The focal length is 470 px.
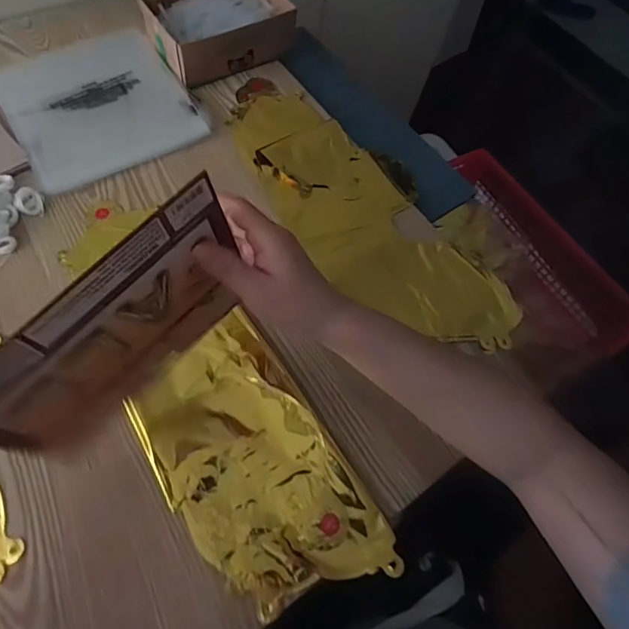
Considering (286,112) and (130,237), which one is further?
(286,112)

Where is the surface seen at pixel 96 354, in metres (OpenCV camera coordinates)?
(-0.138, 0.023, 0.297)

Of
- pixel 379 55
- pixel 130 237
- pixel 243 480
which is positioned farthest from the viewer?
pixel 379 55

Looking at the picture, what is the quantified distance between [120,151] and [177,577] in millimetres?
444

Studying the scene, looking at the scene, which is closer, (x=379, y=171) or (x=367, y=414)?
(x=367, y=414)

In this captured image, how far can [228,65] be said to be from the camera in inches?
23.51

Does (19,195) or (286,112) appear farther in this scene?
(286,112)

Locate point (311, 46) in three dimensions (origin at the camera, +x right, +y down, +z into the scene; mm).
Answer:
(-4, -436, 695)

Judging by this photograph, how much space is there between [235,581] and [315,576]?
6.2 centimetres

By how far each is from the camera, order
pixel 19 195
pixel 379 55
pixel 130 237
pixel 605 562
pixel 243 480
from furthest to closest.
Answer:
pixel 379 55, pixel 19 195, pixel 243 480, pixel 605 562, pixel 130 237

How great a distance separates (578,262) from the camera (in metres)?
1.01

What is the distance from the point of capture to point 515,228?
1.03 meters

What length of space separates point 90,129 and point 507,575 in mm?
807

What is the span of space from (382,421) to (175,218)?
0.29 meters

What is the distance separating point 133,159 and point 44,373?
0.36m

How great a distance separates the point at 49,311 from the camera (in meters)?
0.24

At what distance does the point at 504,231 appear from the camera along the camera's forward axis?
1047 millimetres

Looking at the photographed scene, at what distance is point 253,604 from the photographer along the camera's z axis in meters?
0.40

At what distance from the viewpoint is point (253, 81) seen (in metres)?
0.61

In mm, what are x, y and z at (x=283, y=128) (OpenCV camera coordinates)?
(-40, -247, 581)

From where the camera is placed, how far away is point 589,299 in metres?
1.05

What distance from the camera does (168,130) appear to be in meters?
0.55

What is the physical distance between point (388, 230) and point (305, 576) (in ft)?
1.13
